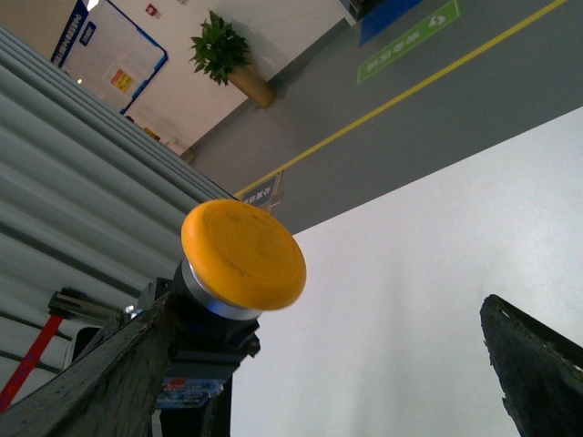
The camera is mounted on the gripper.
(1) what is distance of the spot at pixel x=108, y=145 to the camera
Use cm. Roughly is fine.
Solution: about 171 centimetres
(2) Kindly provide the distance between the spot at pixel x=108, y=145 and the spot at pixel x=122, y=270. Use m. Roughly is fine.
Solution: about 0.60 metres
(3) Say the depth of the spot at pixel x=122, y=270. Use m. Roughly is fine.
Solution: about 1.63 metres
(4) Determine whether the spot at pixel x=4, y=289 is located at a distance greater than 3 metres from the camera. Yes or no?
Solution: no
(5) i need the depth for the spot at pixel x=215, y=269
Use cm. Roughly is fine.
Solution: about 9 centimetres
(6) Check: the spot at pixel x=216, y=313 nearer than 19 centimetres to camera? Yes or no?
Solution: yes
